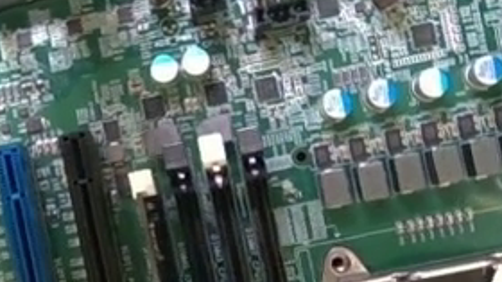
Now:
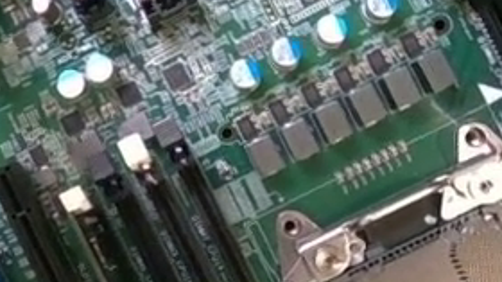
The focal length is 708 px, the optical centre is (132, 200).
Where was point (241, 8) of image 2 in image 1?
[347, 39]
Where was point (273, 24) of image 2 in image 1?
[374, 63]
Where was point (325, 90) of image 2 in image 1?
[408, 140]
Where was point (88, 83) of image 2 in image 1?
[181, 73]
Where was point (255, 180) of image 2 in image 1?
[316, 209]
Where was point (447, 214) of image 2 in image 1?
out of view
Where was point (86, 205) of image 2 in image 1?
[151, 190]
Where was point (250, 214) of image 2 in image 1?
[303, 241]
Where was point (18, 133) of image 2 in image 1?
[97, 103]
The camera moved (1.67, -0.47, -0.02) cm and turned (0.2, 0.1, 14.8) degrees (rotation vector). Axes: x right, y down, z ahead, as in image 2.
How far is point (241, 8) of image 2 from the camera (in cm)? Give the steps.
Match in image 1: (347, 39)
Lens distortion: small
With the camera's turn undone = (347, 39) rotated by (-0.2, -0.1, -14.8) degrees = (298, -8)
Shift in x = 298 - 241 = 57 px
Pixels from centre = 298 - 132 = 166 px
Depth = (focal length * move right - pixels from centre * move ahead) / shift = (708 * 1.67 - 166 * (-0.02)) / 57 = (1182.36 - (-3.32)) / 57 = 1185.68 / 57 = 20.8 cm
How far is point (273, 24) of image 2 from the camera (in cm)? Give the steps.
Match in image 1: (374, 63)
Lens distortion: small
With the camera's turn undone = (374, 63) rotated by (-0.2, -0.1, -14.8) degrees = (330, 9)
Shift in x = 330 - 273 = 57 px
Pixels from centre = 330 - 132 = 198 px
Depth = (focal length * move right - pixels from centre * move ahead) / shift = (708 * 1.67 - 198 * (-0.02)) / 57 = (1182.36 - (-3.96)) / 57 = 1186.32 / 57 = 20.8 cm
